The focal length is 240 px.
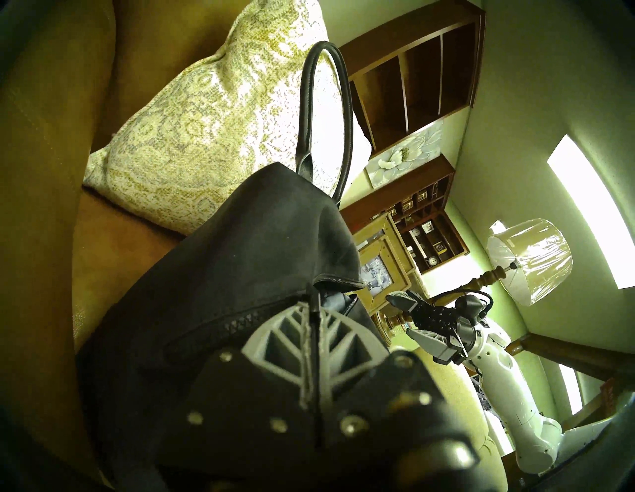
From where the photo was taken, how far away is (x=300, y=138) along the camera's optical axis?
0.23 meters

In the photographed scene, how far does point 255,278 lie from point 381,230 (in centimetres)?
117.6

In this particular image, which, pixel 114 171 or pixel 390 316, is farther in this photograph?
pixel 390 316

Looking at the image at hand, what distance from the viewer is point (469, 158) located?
3175mm

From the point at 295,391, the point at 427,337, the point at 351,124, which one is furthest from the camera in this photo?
the point at 351,124

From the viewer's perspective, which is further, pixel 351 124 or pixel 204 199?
pixel 351 124

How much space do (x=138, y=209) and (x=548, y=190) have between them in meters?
3.10

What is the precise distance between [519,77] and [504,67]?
0.564 feet

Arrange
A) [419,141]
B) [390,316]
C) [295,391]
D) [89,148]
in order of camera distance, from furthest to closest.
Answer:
[419,141], [390,316], [89,148], [295,391]

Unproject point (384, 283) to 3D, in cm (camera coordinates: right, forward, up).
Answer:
(31.1, 107.3, -17.6)

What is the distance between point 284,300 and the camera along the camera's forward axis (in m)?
0.13

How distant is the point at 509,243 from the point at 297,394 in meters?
1.20

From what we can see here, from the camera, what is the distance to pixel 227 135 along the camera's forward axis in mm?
289

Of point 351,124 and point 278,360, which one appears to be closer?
point 278,360

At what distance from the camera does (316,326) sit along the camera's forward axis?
10.2 centimetres

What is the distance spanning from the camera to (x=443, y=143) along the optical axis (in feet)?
9.80

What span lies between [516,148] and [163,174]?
3.06 m

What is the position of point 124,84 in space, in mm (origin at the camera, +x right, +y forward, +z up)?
(-298, 304, 250)

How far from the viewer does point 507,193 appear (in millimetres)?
2744

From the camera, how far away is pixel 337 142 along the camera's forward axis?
0.39 metres

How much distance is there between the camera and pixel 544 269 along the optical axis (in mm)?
858

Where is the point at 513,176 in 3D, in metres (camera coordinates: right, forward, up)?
(2.265, 2.459, 0.780)

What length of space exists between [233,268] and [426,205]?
442.5 centimetres
